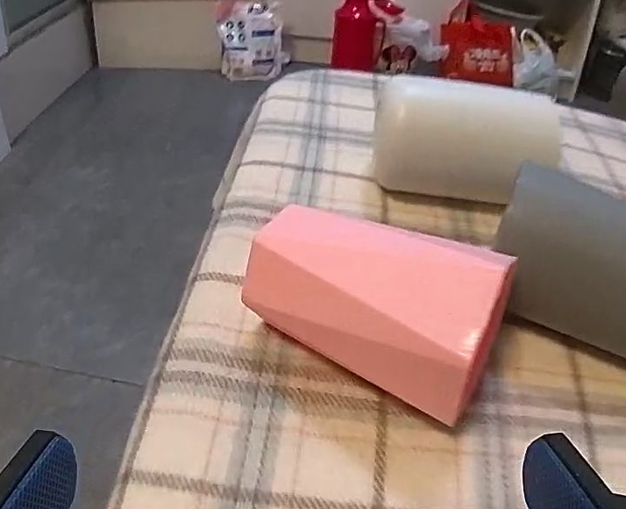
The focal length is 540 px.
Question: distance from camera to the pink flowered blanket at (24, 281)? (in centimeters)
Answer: I'd need a view that shows the pink flowered blanket, and this one doesn't.

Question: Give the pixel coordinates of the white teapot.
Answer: I don't see any white teapot in this image.

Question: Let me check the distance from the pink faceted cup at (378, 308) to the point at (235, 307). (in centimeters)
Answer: 8.5cm

